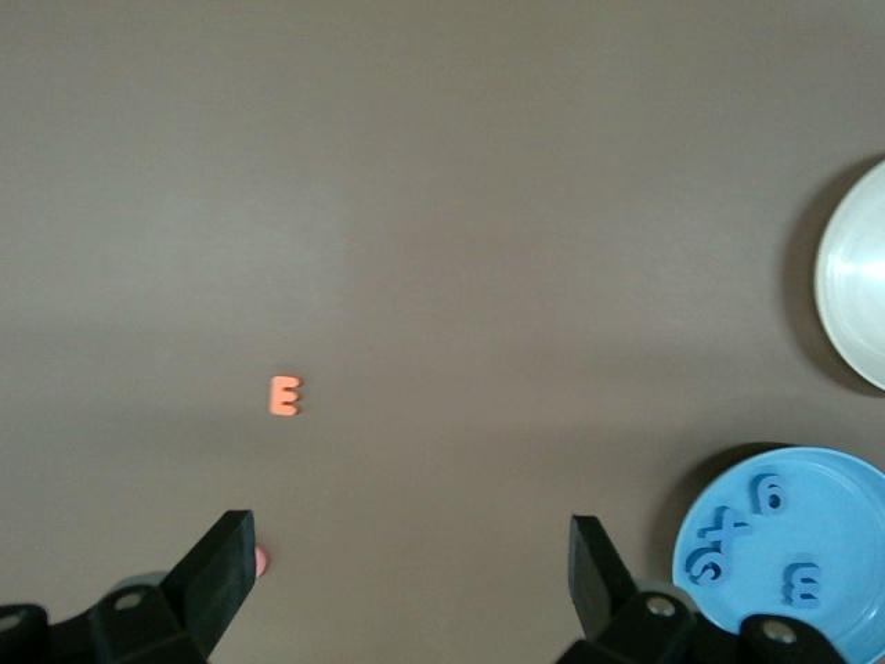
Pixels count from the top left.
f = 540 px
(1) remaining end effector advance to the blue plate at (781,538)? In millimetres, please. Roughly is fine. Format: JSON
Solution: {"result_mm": 267}
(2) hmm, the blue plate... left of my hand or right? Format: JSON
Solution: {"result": "right"}
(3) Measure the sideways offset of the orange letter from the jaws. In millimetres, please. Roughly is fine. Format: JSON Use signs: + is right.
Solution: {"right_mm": -122}
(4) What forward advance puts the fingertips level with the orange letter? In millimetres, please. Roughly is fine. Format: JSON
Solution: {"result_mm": 272}
